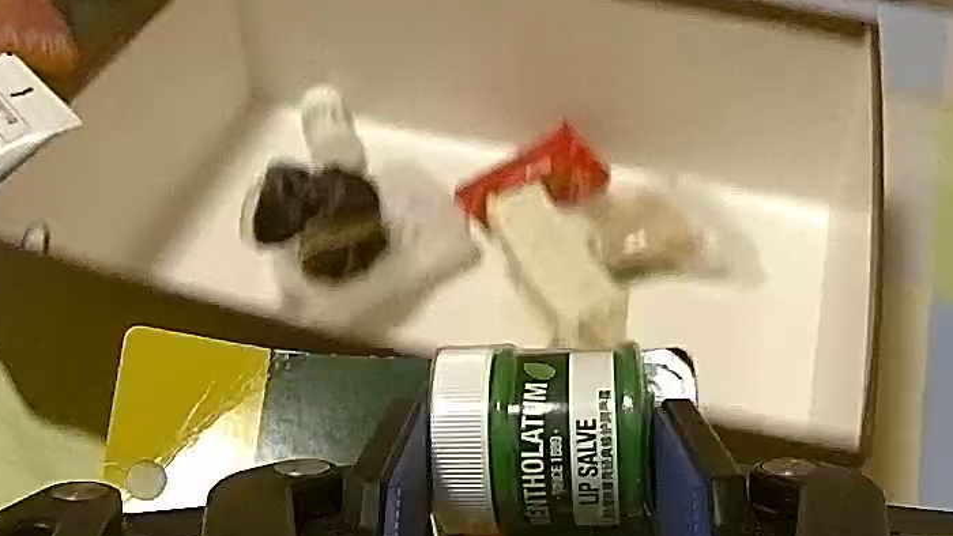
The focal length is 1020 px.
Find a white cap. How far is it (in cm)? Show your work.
Location: (459, 402)
Edges: (463, 534), (464, 348)
Size in the image = sqrt((464 - 463)^2 + (534 - 348)^2) = 186 px
True size ≈ 2.7 cm
Depth = focal length * true size / size in the image = 1020 * 2.7 / 186 = 14.8 cm
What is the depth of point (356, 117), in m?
0.569
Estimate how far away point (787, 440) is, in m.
0.276
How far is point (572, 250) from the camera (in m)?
0.438
